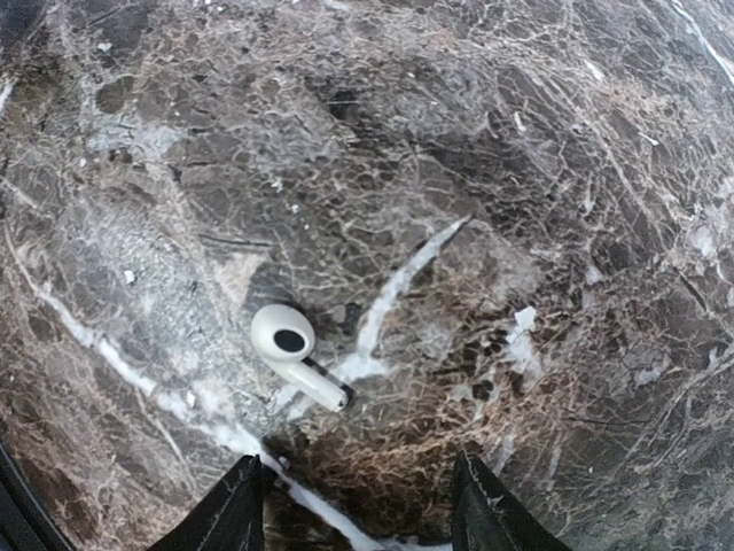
Question: Please give the horizontal and the vertical move that line up the jaws with the white earbud at (283, 338). Measure in mm.
Answer: left by 16 / up by 38

Question: The white earbud at (283, 338) — how far ahead of the fingertips along the approach axis (mm)? Number only.
Answer: 10

